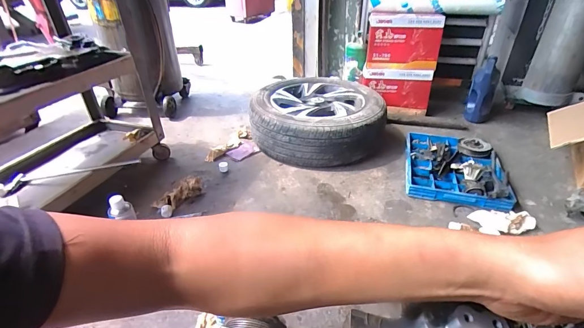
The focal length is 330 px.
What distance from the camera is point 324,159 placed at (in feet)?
4.693

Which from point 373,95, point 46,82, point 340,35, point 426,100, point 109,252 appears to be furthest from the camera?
point 340,35

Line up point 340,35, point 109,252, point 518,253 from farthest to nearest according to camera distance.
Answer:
point 340,35
point 109,252
point 518,253

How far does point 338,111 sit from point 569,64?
1247mm

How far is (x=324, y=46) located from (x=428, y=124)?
817mm

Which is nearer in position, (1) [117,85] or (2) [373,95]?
(2) [373,95]

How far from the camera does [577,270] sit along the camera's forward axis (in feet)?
0.628

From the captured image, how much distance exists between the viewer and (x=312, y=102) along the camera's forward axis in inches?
62.46

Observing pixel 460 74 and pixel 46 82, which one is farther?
pixel 460 74

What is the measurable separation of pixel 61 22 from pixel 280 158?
3.647 feet

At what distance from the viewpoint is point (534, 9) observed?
1.791 meters

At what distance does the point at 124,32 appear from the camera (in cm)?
164.8

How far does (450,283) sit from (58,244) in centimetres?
26.4

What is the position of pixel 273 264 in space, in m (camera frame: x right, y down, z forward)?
(-0.014, 0.075, 0.250)

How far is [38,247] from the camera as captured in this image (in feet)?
0.685

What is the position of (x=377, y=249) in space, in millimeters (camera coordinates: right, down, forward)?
(63, 63, 245)

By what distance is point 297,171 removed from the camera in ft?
4.783

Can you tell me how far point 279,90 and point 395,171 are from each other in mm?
693

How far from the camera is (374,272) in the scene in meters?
0.243

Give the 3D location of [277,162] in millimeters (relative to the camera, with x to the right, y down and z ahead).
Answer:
(-65, -6, 1496)

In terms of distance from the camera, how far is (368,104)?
153.2cm

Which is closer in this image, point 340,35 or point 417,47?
point 417,47

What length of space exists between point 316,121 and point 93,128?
1.073 m
